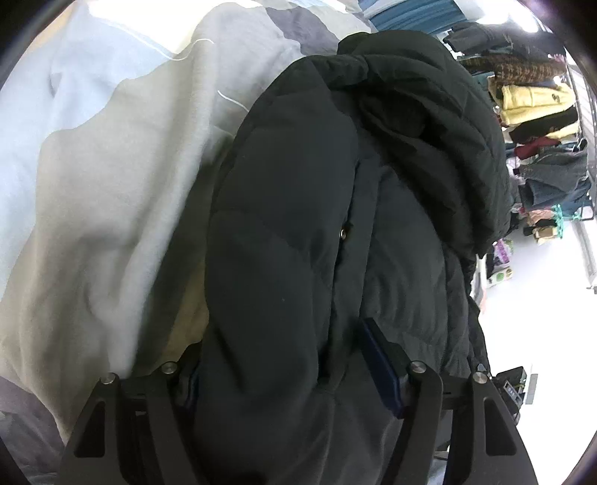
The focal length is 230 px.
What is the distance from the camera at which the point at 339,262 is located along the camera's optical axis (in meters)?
0.12

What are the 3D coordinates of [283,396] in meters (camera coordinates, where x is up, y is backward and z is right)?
(-0.044, -0.066, -0.004)

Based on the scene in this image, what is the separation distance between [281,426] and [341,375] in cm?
4.9

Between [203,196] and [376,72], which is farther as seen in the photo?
[376,72]

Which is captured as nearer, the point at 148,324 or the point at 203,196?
the point at 148,324

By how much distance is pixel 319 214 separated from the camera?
0.10 metres

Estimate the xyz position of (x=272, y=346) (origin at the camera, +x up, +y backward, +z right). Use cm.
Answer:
(-2.8, -7.1, -0.7)

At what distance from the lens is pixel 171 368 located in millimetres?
67

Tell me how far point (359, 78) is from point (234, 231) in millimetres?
184

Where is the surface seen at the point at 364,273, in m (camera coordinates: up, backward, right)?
(-0.008, -0.140, 0.043)

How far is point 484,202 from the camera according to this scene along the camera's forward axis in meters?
0.20

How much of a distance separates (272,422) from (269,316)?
0.04 meters

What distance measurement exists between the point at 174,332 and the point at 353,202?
13.5 cm

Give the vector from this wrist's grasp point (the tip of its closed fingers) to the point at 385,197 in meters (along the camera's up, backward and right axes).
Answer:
(0.089, -0.054, 0.079)

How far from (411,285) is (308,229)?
0.411ft

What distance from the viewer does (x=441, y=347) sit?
0.700 feet

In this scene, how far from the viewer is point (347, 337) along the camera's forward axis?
0.11 m

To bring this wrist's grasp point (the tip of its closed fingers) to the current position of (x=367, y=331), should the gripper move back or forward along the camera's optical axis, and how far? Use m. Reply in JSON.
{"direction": "back", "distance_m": 0.030}

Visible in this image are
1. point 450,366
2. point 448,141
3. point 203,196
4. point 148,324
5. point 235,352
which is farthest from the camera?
point 450,366

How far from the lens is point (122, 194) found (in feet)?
0.25

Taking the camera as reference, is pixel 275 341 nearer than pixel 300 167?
Yes

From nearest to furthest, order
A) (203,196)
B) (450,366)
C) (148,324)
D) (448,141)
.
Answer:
(148,324)
(203,196)
(448,141)
(450,366)

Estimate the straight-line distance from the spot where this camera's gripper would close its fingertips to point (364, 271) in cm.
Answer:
5.3

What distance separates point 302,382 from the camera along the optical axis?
2.80 inches

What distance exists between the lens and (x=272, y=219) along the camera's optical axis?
82 mm

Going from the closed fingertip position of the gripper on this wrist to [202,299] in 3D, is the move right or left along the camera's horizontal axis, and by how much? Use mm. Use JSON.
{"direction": "left", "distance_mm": 47}

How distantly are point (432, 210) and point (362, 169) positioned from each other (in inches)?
5.39
